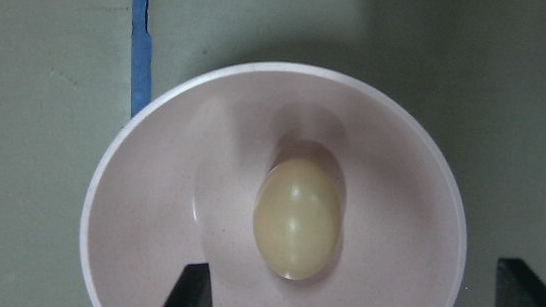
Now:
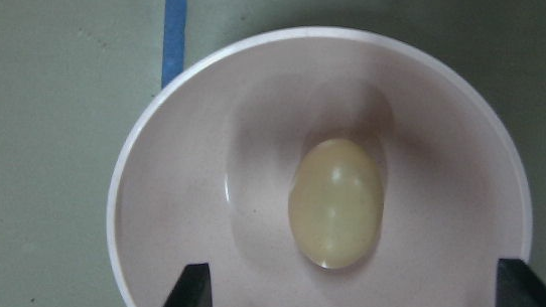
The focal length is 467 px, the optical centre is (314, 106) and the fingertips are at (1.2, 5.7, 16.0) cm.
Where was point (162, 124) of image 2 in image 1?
[131, 153]
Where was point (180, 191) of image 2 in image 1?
[151, 215]
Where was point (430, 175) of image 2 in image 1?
[383, 189]
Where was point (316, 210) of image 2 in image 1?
[279, 227]
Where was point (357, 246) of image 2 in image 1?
[317, 257]
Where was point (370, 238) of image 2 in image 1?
[329, 249]
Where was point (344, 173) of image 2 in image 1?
[302, 191]
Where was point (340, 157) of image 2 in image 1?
[299, 176]
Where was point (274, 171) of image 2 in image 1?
[239, 192]
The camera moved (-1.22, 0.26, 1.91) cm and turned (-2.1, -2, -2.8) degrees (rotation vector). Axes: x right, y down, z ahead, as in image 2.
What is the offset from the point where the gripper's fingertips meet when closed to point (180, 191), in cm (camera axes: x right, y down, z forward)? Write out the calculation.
Same point in image 1: (151, 215)
Lens distortion: small
Without the rotation = (151, 215) rotated by (2.1, 2, 2.8) degrees = (166, 188)
Disparity in x = 166 - 180 = -14 px
Pixels from centre = 166 - 314 = -148 px
Depth = (focal length × move right - pixels from centre × move ahead) / disparity = (467 × (-1.22) - (-148) × 1.91) / (-14) = (-569.74 - (-282.68)) / (-14) = -287.06 / (-14) = 20.5 cm
Right of the camera = (x - centre x) × depth / focal length = (180 - 314) × 20.5 / 467 = -5.9 cm
Down from the camera = (y - centre y) × depth / focal length = (191 - 106) × 20.5 / 467 = 3.7 cm
Offset = (right, down, depth) - fingertips = (-5.9, 3.7, 20.5) - (1.2, 5.7, 16.0) = (-7.1, -2.0, 4.5) cm
If I closed now, would that point be between the fingertips? no
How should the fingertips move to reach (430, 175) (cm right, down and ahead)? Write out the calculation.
Same point in image 1: (383, 189)
Lens distortion: small
Without the rotation = (383, 189) rotated by (2.1, 2, 2.8) degrees = (396, 176)
Disparity in x = 396 - 430 = -34 px
Pixels from centre = 396 - 314 = 82 px
Depth = (focal length × move right - pixels from centre × move ahead) / disparity = (467 × (-1.22) - 82 × 1.91) / (-34) = (-569.74 - 156.62) / (-34) = -726.36 / (-34) = 21.4 cm
Right of the camera = (x - centre x) × depth / focal length = (430 - 314) × 21.4 / 467 = 5.3 cm
Down from the camera = (y - centre y) × depth / focal length = (175 - 106) × 21.4 / 467 = 3.2 cm
Offset = (right, down, depth) - fingertips = (5.3, 3.2, 21.4) - (1.2, 5.7, 16.0) = (4.1, -2.5, 5.4) cm
If I closed now, would that point be between the fingertips? no
